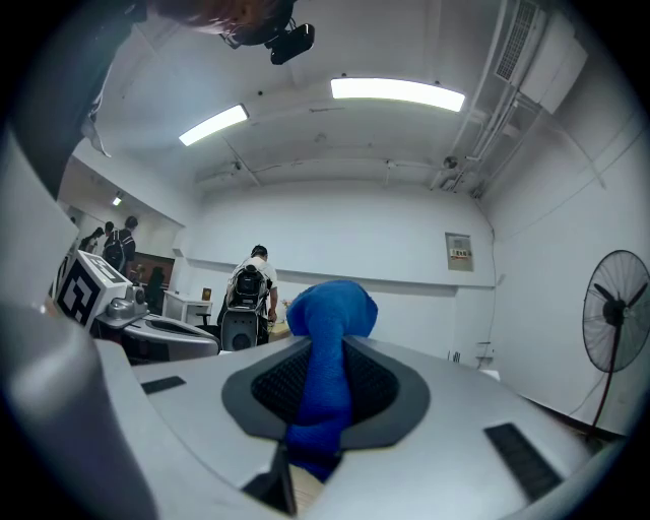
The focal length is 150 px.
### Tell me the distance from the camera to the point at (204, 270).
2.53 meters

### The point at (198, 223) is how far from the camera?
2.77 meters

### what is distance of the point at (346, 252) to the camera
2.05 meters

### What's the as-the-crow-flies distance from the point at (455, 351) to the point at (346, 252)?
2.02 meters

